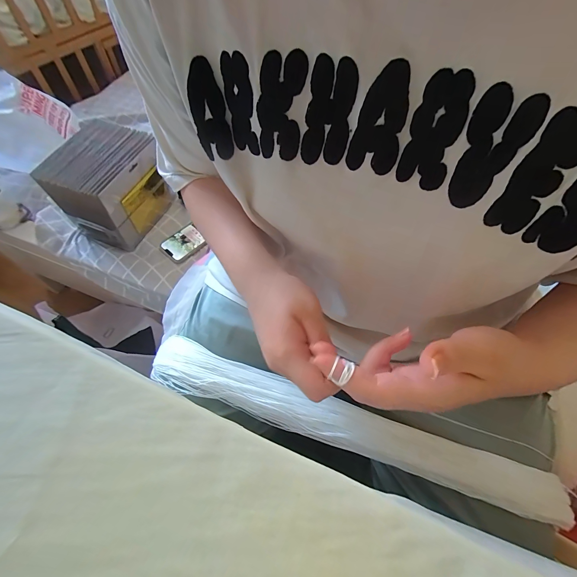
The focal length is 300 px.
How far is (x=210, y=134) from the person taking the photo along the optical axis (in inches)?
9.52

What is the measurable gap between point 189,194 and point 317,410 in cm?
30.5

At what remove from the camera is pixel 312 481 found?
0.13 meters

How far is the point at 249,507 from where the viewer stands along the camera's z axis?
0.13 meters

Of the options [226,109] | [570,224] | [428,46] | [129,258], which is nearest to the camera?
[428,46]

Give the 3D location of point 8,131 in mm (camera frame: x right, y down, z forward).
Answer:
(-671, -378, 716)

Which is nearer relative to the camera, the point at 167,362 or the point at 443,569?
the point at 443,569

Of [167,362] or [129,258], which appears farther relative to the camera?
[129,258]

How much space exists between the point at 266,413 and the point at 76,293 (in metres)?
1.11

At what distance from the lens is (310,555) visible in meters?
0.12

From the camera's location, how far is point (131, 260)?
0.65m

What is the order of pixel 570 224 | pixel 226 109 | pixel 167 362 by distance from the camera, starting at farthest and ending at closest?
pixel 167 362 → pixel 226 109 → pixel 570 224

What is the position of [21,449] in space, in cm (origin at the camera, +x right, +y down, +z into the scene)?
(-12.9, 7.8, 14.4)

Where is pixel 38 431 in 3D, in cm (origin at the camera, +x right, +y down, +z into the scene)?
(-12.4, 7.1, 14.8)

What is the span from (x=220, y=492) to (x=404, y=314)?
0.21 metres

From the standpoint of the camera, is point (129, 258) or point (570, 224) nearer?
point (570, 224)

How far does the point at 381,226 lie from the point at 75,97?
4.880 ft

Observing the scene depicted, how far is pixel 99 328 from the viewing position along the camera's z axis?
30.75 inches

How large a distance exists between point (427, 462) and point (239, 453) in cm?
26.0

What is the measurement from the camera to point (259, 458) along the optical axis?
139 millimetres

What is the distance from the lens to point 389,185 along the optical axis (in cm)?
22.5

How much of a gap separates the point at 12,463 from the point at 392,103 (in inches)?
11.20

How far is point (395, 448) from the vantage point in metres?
0.31
